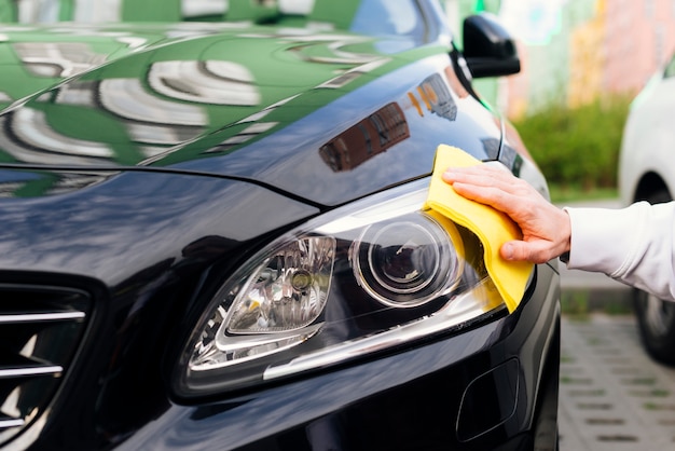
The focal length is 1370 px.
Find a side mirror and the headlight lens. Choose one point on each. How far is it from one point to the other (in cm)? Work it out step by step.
Side mirror: pixel (488, 48), depth ~ 310.0 cm
Headlight lens: pixel (339, 295), depth ~ 180.8 cm
Gap across the image ~ 59.9 cm
Depth gap = 310.0 - 180.8 = 129.2 cm
Straight-line distance = sqrt(gap across the image**2 + depth gap**2) = sqrt(59.9**2 + 129.2**2) = 142.4 cm
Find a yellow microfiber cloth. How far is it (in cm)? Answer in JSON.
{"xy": [479, 224], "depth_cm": 184.5}
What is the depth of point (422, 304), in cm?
181.6
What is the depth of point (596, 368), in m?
3.94
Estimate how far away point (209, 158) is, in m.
1.83
